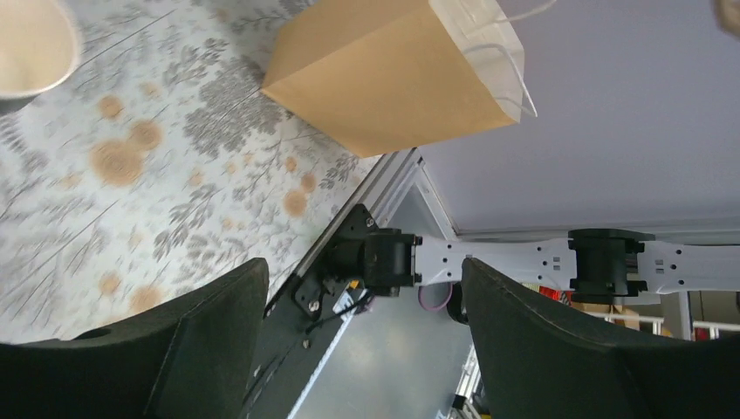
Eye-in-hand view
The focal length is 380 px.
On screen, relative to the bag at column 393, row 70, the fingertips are lower.
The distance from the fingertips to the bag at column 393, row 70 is 315 mm.
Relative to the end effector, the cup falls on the left.
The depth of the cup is 277 mm.
